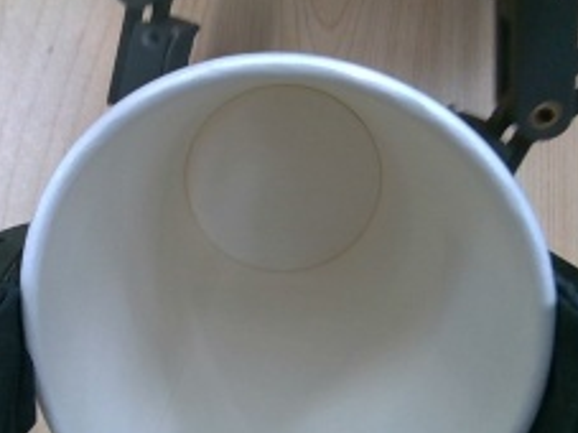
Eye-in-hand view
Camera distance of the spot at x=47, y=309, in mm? Estimated at 71 millimeters.
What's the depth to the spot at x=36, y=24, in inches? That's 7.0 inches.
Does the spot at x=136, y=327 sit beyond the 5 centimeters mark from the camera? Yes
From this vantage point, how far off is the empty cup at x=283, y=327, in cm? 12.0 centimeters or so.
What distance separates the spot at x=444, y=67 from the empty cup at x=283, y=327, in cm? 14.5 centimeters or so.
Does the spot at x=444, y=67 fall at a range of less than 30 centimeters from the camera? Yes
